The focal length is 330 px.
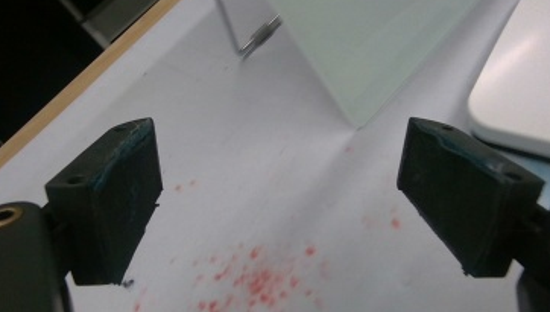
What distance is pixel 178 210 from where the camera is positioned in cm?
22.3

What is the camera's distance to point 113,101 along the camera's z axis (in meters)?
0.34

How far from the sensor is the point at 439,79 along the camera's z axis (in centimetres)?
20.9

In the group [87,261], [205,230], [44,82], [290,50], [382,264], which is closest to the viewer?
[87,261]

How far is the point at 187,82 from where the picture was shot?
30.6cm

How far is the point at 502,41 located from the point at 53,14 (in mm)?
1702

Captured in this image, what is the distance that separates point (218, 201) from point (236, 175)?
0.070 ft

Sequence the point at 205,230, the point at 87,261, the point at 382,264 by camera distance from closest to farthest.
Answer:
the point at 87,261, the point at 382,264, the point at 205,230

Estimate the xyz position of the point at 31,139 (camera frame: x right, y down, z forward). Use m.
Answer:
(-0.287, -0.020, 0.375)

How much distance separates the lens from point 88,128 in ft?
1.06

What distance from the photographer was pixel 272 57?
282mm

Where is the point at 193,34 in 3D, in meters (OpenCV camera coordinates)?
(-0.088, -0.132, 0.355)

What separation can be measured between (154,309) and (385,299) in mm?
128

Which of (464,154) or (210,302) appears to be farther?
(210,302)

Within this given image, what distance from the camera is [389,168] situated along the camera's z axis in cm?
18.6

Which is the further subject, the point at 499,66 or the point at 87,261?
the point at 499,66

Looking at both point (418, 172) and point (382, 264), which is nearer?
point (418, 172)

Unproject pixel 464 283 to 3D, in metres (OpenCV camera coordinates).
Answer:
(0.081, 0.055, 0.143)

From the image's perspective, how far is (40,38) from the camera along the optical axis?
1.40m

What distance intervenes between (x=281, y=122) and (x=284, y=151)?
2.6 centimetres

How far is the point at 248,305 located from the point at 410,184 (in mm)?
111

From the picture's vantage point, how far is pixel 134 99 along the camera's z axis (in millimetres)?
323

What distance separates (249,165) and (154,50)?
223mm
